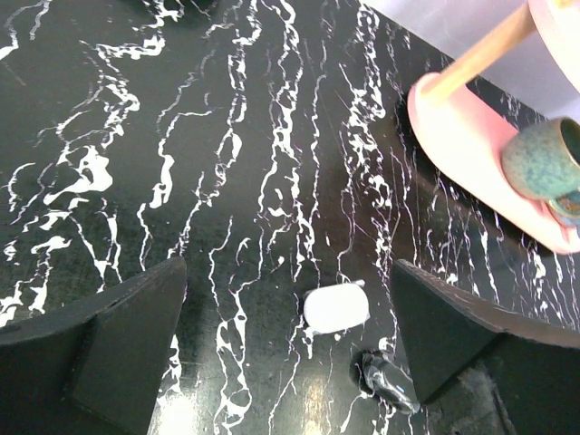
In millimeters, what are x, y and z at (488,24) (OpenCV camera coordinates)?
(320, -317, 565)

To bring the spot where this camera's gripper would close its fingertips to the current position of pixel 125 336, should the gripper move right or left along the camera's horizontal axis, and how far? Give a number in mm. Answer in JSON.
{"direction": "left", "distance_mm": 43}

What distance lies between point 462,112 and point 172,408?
52.4cm

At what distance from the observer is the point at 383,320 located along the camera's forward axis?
0.366m

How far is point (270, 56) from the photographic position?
0.414m

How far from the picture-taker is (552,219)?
1.782 ft

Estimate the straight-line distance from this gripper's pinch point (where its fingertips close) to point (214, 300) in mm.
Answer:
162

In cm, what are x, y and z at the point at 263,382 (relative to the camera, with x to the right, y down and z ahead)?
(-2.3, 13.3, 28.9)

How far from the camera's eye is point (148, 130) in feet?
1.027

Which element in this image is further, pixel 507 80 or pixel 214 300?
pixel 507 80

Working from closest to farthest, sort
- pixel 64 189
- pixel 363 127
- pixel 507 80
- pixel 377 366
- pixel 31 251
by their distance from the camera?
pixel 31 251
pixel 64 189
pixel 377 366
pixel 363 127
pixel 507 80

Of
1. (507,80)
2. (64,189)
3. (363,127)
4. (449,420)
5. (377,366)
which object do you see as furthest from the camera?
(507,80)

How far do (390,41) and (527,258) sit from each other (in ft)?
1.295

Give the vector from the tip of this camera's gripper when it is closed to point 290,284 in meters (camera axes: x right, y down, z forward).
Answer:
(0.001, 0.040, 0.180)

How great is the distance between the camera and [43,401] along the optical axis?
6.5cm

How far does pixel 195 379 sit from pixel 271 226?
147 millimetres

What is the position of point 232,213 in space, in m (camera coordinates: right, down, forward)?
(-0.054, -0.007, 0.326)

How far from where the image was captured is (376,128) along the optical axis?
1.517 feet

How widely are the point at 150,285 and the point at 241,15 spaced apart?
0.402 meters

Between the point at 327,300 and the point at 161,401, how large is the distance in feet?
0.509

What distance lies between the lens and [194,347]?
0.273 m

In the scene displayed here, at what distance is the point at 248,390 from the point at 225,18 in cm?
38.8

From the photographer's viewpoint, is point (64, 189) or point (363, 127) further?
point (363, 127)

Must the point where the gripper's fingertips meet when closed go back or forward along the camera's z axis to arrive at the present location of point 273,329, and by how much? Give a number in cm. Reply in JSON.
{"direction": "forward", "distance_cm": 15.8}

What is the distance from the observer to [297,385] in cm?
30.1

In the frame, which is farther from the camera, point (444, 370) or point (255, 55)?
point (255, 55)

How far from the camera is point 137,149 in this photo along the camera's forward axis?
303 millimetres
